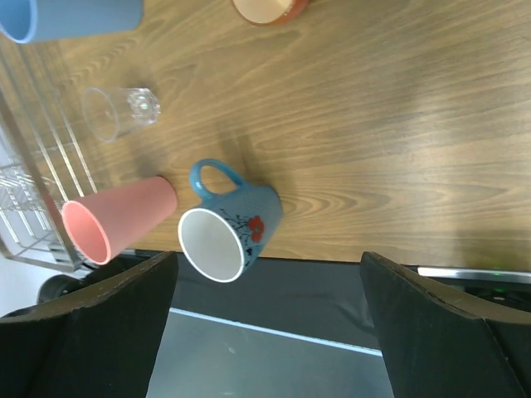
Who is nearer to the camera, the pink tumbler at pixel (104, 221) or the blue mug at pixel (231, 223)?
the blue mug
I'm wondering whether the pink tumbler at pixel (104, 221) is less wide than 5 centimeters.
nope
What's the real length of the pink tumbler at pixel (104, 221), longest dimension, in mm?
~142 millimeters
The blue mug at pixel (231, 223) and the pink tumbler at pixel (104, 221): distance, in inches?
~6.8 inches
